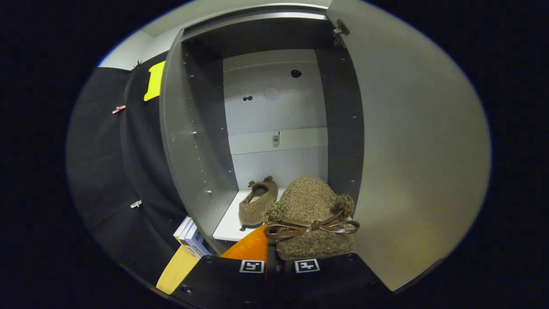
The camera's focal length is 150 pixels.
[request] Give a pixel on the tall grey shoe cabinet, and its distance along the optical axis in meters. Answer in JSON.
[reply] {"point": [194, 141], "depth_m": 0.30}
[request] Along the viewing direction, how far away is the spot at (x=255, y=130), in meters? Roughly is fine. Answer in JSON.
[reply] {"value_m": 0.50}
